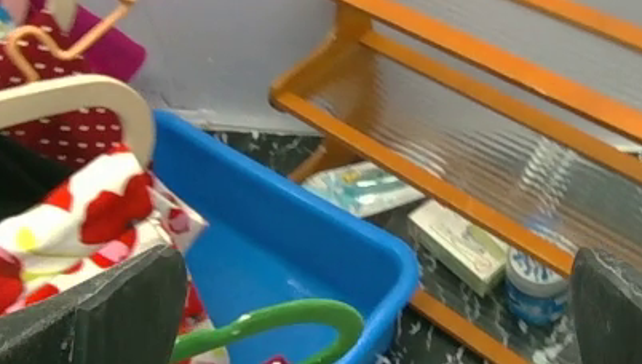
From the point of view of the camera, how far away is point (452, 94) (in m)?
0.740

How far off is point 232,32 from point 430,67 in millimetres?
264

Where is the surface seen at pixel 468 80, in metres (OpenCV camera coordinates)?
(0.153, -0.104, 0.698)

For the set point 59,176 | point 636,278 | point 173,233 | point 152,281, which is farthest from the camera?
point 59,176

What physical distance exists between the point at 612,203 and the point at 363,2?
291 millimetres

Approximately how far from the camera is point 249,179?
0.731m

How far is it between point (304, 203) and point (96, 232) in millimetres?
309

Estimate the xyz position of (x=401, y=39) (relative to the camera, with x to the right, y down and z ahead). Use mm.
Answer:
(90, -156, 752)

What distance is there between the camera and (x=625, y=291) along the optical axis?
4.31 inches

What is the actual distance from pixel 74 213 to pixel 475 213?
331 mm

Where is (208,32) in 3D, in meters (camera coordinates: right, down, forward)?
(-0.133, -0.181, 0.865)

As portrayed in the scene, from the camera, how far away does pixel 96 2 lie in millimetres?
877

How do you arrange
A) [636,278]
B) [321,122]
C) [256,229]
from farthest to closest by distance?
[256,229] > [321,122] > [636,278]

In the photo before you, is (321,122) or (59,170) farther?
(321,122)

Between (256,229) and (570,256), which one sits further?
(256,229)

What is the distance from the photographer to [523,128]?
680mm

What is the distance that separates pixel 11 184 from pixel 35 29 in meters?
0.105

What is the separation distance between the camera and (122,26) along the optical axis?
898mm

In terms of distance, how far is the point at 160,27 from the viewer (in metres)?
0.881

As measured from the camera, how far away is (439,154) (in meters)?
0.772

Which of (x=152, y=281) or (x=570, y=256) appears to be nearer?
(x=152, y=281)

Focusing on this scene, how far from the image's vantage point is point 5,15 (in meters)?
0.509

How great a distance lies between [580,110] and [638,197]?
0.586ft
